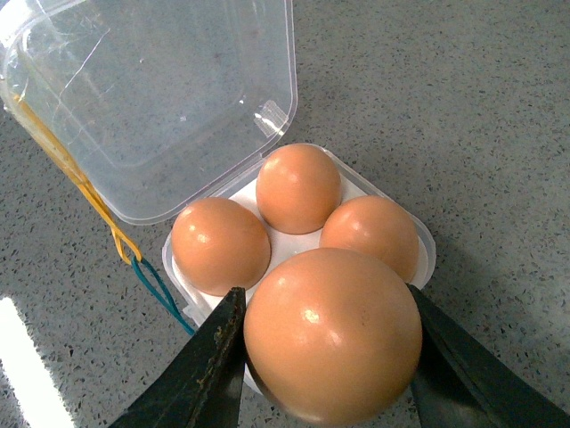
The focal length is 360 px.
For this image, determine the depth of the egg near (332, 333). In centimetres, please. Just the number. 7.4
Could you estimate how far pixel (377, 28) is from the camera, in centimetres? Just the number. 31.5
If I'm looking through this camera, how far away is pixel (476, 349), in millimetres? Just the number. 72
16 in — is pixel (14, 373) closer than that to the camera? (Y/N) Y
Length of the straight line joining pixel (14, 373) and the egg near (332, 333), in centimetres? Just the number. 18.6
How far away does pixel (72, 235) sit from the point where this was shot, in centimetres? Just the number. 21.7
